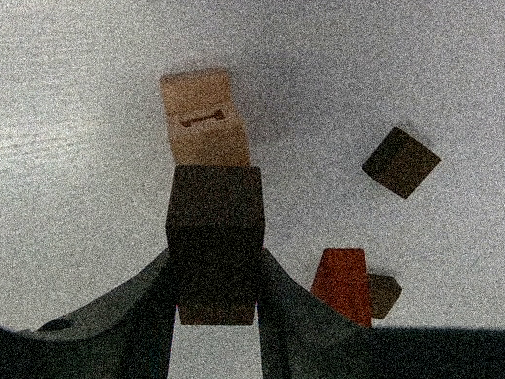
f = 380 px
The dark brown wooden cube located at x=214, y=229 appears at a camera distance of 4.5 inches.
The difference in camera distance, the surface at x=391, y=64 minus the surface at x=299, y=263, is -2.1 inches.
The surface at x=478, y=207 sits 10.2 inches from the camera.
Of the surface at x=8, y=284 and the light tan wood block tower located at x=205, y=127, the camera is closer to the light tan wood block tower located at x=205, y=127.
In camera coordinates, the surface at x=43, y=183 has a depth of 7.3 inches.
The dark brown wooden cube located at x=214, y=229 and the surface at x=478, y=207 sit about 8.6 inches from each other.
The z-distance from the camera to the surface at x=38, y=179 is 7.2 inches.
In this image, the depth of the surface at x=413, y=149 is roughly 8.2 inches.
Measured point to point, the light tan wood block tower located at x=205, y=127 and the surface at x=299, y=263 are 5.3 inches apart.
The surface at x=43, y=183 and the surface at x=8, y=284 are 2.9 inches apart.
